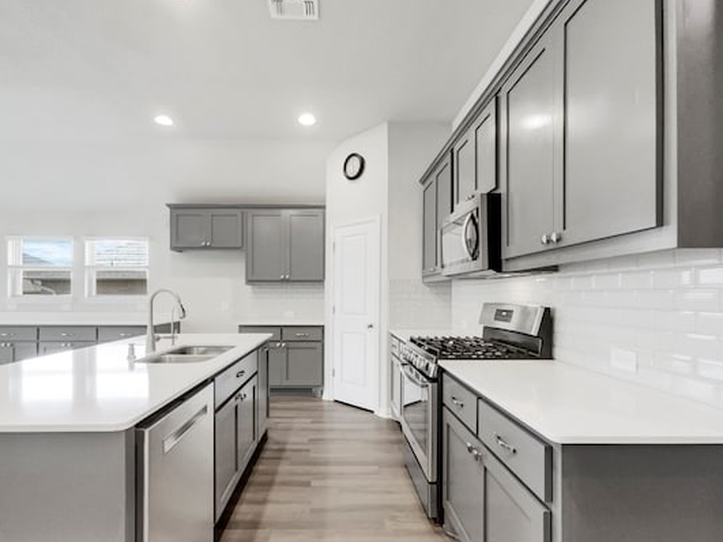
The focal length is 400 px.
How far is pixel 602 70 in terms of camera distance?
1.37 meters

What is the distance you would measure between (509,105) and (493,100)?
219 millimetres

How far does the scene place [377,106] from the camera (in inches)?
154

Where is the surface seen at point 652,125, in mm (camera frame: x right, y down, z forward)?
(762, -378, 1133)

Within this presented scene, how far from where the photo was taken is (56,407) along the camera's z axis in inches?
46.7

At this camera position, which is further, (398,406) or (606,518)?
(398,406)

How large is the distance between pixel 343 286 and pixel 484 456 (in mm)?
3212

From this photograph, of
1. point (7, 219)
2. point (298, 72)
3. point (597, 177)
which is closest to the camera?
point (597, 177)

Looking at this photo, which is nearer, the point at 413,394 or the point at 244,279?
the point at 413,394

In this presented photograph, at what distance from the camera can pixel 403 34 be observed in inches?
112

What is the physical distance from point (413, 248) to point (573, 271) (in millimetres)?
2251

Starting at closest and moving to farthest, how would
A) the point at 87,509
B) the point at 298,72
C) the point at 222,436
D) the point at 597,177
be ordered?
the point at 87,509 → the point at 597,177 → the point at 222,436 → the point at 298,72

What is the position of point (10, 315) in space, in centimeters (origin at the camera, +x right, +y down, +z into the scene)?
(-497, 63, 532)

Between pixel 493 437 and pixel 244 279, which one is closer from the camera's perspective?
pixel 493 437

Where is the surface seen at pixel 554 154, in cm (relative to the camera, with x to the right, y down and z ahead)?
(75, -45, 165)

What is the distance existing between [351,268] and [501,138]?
8.52 feet

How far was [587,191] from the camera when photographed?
4.72ft

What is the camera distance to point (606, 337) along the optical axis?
182 cm

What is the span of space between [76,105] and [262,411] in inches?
130

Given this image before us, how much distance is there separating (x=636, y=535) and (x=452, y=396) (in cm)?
92

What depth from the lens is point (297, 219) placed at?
535 centimetres

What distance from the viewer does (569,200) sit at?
1547mm

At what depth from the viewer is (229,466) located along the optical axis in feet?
7.12
